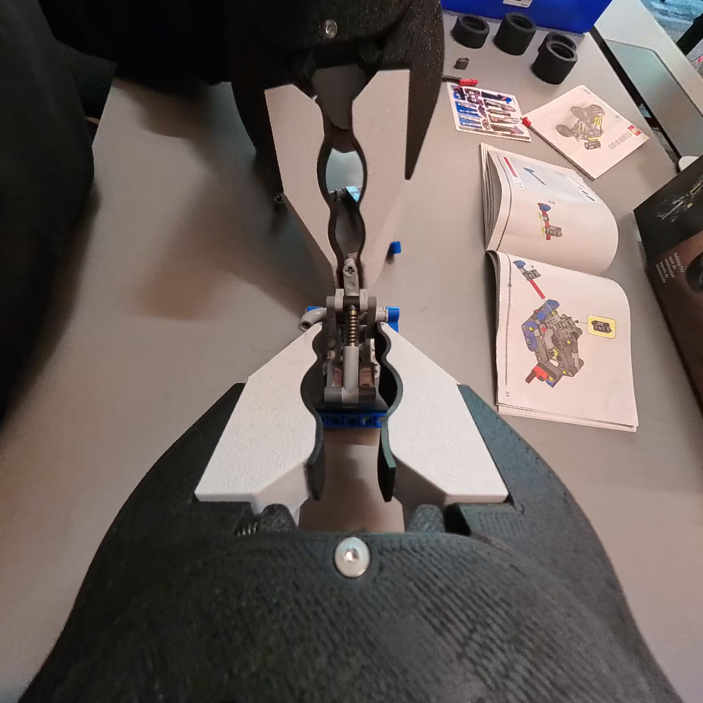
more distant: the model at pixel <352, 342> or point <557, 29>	point <557, 29>
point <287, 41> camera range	121 mm
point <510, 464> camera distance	69 mm
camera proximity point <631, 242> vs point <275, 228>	point <275, 228>
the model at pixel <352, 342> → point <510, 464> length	83 mm
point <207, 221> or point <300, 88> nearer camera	point <300, 88>
